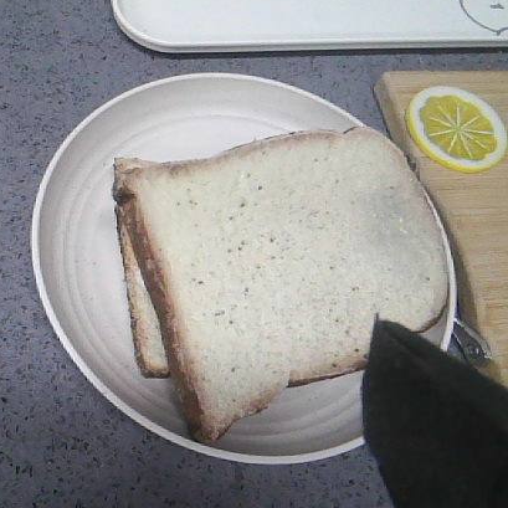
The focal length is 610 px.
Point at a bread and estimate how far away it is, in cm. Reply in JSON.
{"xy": [275, 244], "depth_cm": 25.8}
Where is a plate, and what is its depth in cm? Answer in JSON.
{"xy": [191, 116], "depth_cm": 33.6}
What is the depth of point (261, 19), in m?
0.397
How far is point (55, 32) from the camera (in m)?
0.365
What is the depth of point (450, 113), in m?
0.356
